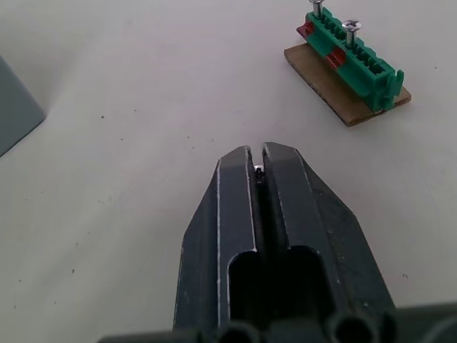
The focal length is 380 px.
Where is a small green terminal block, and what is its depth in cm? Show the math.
Location: (371, 78)
Edges: (337, 73), (364, 45)
Size in pixels = √((364 − 337)² + (73 − 45)²) = 39 px
Physical size ≈ 1.2 cm
Distance from the camera = focal length × physical size / size in pixels = 380 × 1.2 / 39 = 11.7 cm
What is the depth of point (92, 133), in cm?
13.5
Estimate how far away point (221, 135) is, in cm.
12.6
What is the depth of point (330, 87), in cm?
13.3
